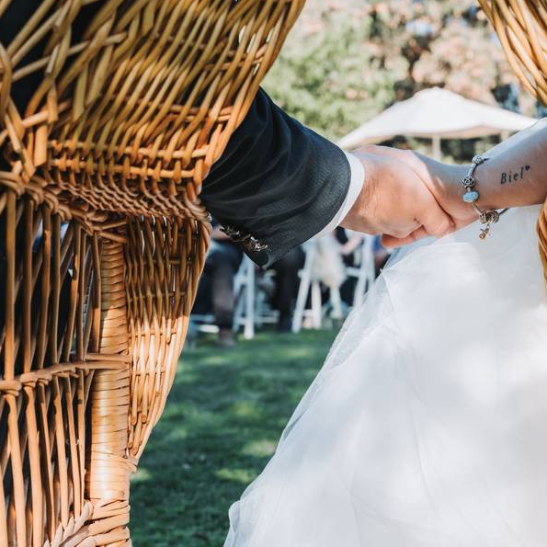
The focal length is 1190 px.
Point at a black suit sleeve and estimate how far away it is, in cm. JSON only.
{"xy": [276, 183], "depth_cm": 114.9}
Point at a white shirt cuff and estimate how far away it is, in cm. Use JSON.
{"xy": [350, 194], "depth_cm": 125.7}
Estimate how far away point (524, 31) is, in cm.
96.1
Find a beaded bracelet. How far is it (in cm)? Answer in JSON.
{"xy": [475, 196], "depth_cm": 131.5}
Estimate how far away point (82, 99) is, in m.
0.88
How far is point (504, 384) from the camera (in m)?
1.23
